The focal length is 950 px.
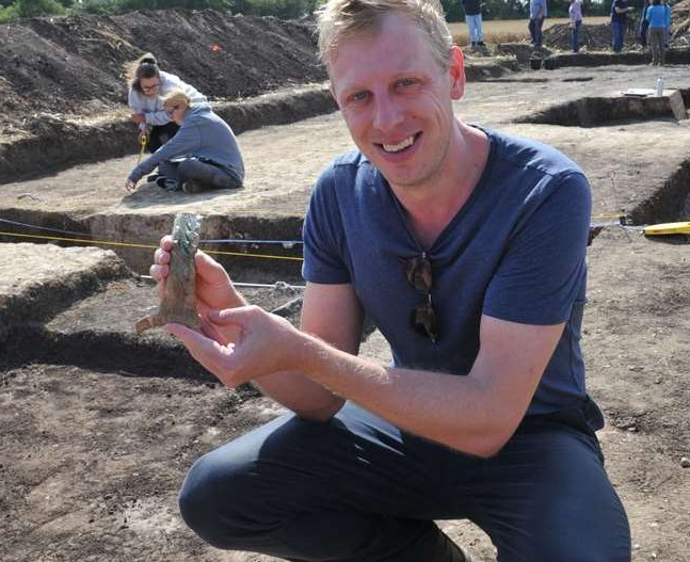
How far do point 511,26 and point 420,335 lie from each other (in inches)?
1499

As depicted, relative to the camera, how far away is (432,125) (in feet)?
6.96

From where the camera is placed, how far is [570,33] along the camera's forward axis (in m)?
29.6

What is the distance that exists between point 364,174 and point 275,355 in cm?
59

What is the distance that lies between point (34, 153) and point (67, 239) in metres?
3.60

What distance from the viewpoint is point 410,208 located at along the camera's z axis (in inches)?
87.3

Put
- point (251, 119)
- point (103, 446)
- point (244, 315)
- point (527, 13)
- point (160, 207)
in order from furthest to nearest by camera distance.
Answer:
point (527, 13), point (251, 119), point (160, 207), point (103, 446), point (244, 315)

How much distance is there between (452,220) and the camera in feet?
7.02

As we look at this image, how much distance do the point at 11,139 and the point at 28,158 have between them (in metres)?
0.26

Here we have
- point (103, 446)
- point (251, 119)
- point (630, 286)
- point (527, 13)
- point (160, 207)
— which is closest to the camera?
point (103, 446)

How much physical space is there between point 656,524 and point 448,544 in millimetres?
866

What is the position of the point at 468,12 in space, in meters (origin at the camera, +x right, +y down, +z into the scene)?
(3.02, -6.56, 23.37)

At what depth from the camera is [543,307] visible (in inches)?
78.6

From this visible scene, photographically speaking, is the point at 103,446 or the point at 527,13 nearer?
the point at 103,446

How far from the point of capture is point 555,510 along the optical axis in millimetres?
1913

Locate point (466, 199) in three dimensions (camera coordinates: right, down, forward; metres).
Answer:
(0.27, -0.18, 2.14)

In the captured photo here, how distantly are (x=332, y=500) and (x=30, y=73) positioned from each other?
1205 cm

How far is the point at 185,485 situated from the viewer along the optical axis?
7.44 ft

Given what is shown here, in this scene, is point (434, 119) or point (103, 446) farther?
point (103, 446)

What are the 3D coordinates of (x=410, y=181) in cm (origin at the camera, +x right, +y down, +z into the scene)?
(15, -22, 213)

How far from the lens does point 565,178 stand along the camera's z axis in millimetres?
2045

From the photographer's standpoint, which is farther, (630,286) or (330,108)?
(330,108)

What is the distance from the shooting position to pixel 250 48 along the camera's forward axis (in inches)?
739
